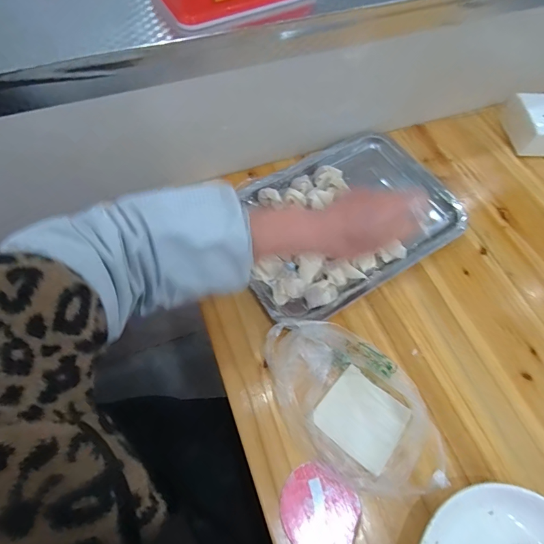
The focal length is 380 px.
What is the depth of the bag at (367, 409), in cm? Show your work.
Opposite edges: (308, 321), (397, 498)
Real size ≈ 20.3 cm
Size in pixels = √((397 - 308)² + (498 - 321)²) = 198 px
Distance = focal length · real size / size in pixels = 380 · 20.3 / 198 = 39.0 cm
